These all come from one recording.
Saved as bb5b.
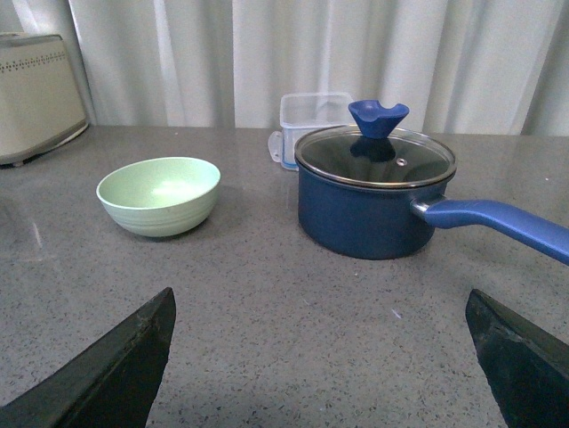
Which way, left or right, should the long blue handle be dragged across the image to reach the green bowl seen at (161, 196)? left
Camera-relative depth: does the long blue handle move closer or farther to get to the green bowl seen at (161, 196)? farther
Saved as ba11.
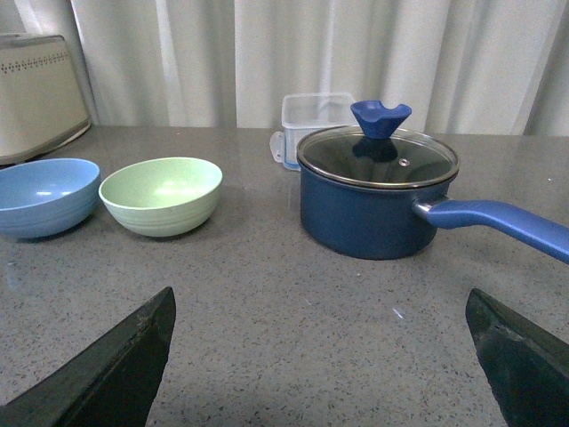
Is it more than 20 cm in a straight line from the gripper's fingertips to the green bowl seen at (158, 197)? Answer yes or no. yes
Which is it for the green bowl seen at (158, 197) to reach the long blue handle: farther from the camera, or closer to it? closer
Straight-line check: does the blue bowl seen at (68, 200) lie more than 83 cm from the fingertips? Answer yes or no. no
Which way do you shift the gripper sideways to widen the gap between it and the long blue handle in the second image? left
